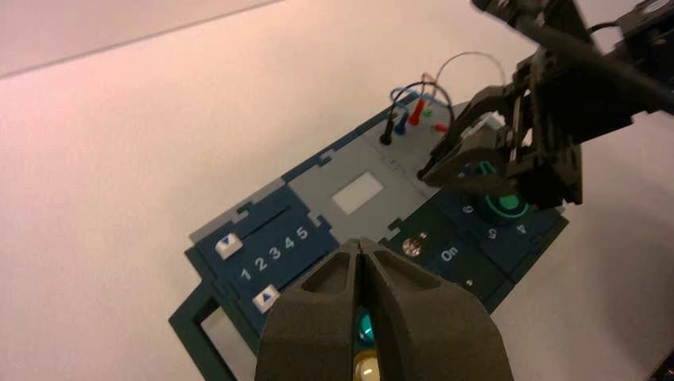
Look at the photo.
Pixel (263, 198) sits 0.32 meters from the camera.
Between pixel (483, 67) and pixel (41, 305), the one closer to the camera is pixel (41, 305).
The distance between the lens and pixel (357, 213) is 0.33 meters.
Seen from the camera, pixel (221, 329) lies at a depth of 0.33 meters.
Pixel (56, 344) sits 0.32 meters from the camera.
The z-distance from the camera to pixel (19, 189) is 0.39 meters.
